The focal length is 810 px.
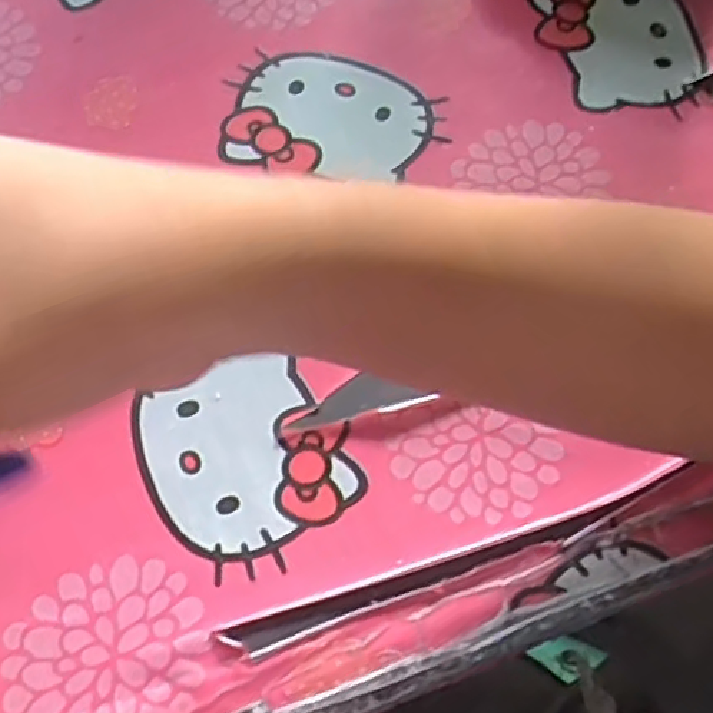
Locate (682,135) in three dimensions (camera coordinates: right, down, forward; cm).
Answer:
(14.5, -10.0, 36.9)

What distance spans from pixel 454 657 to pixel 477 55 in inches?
10.02

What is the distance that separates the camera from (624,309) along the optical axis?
20.3cm

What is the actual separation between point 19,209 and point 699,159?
31.9 cm

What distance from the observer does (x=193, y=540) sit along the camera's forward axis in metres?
0.29

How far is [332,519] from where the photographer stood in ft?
0.97

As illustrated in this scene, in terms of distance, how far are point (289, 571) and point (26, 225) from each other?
18.8 centimetres

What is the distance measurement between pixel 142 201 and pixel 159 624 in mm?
184

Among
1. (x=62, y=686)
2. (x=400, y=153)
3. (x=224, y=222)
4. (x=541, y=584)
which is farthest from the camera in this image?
(x=400, y=153)

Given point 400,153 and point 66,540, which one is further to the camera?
point 400,153

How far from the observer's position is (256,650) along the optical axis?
279 mm

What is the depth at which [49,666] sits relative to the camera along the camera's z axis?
0.27 metres

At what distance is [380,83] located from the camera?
357 millimetres

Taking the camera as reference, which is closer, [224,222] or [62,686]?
[224,222]

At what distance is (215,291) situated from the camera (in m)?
0.15

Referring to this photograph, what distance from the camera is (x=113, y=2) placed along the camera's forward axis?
35.6 centimetres

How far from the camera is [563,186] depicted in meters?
0.35

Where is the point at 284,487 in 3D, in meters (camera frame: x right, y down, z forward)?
(-0.027, 0.047, 0.298)

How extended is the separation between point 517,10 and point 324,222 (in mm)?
272

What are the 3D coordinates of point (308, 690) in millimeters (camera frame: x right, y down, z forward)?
(-16, 109, 278)

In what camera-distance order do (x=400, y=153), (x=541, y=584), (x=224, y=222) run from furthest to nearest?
(x=400, y=153) → (x=541, y=584) → (x=224, y=222)

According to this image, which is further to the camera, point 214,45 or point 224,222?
point 214,45

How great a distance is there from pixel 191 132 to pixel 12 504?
167mm
